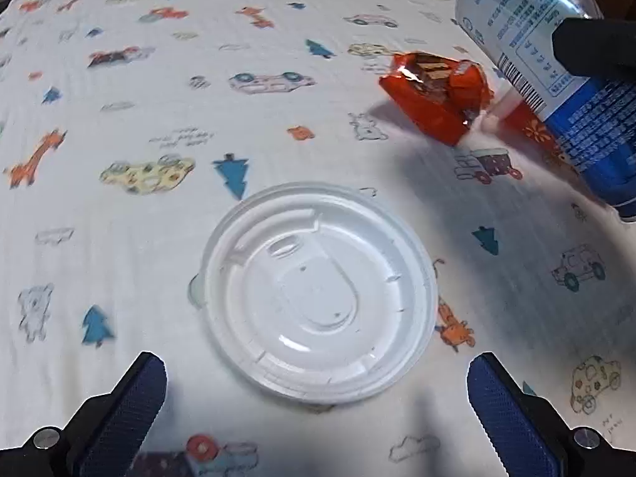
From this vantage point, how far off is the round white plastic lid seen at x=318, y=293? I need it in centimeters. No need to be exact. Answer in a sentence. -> Seen from the camera, the round white plastic lid seen at x=318, y=293 lies at a depth of 17 centimeters.
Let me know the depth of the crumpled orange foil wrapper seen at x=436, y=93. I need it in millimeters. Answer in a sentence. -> Relative to the camera, the crumpled orange foil wrapper seen at x=436, y=93 sits at a depth of 216 millimeters.
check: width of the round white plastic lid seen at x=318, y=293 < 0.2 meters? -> yes
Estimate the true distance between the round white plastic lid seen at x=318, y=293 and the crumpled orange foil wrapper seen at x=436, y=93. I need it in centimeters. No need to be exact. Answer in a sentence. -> The actual distance between the round white plastic lid seen at x=318, y=293 and the crumpled orange foil wrapper seen at x=436, y=93 is close to 14 centimeters.
